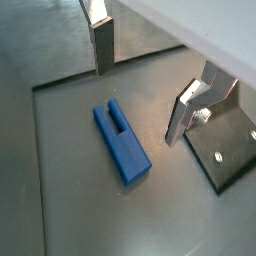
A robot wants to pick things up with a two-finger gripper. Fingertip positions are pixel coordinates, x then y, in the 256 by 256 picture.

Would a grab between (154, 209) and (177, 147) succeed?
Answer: No

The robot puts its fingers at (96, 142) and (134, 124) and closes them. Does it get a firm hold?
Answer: Yes

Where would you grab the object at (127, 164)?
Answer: [[100, 152], [137, 129]]

